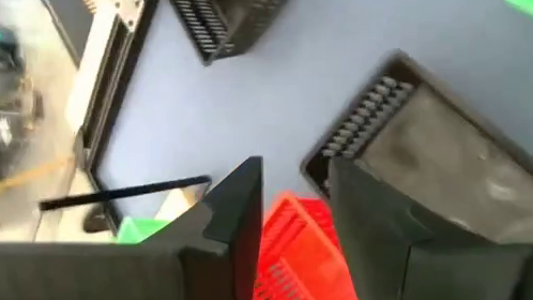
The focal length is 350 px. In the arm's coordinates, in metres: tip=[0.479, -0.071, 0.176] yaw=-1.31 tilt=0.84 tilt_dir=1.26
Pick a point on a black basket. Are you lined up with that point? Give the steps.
Black basket: at (456, 161)
Where the gripper would land, going straight down: (456, 155)
Offset right in the picture ≈ 0.000 m
Offset up in the picture ≈ -0.004 m
Picture right, in the arm's axes = (cos(yaw), sin(yaw)) = (cos(-1.31), sin(-1.31)) = (0.258, -0.966)
Picture up, in the arm's axes = (-sin(yaw), cos(yaw)) = (0.966, 0.258)
Move = offset right · picture right + offset up · picture up = 0.000 · (0.258, -0.966) + (-0.004) · (0.966, 0.258) = (-0.004, -0.001) m
Goal = tip + move = (0.479, -0.071) + (-0.004, -0.001) = (0.475, -0.072) m
Length of the move = √((-0.004)² + (-0.001)²) = 0.004 m
Lined up (within 0.02 m)? 0.004 < 0.02, so yes
